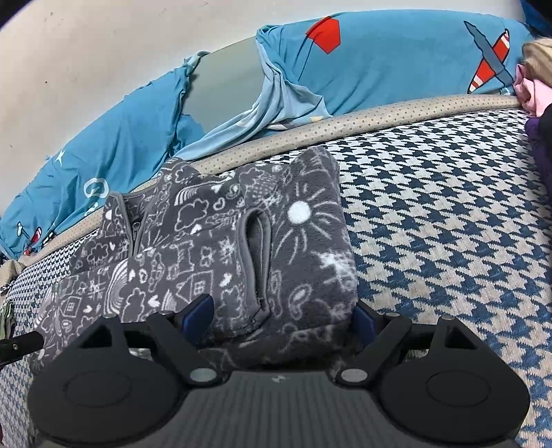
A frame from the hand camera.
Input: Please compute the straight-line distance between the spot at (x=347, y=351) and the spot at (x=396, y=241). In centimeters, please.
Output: 9.6 cm
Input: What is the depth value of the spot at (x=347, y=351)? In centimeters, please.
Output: 12.5 cm
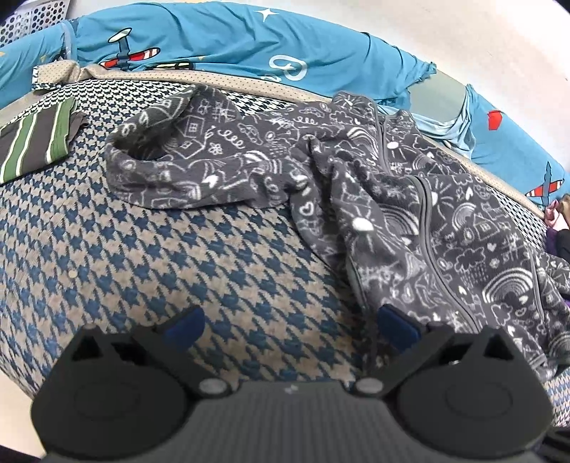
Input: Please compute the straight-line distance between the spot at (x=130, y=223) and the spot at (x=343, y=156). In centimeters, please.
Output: 22.2 cm
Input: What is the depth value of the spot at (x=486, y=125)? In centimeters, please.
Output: 44.0 cm
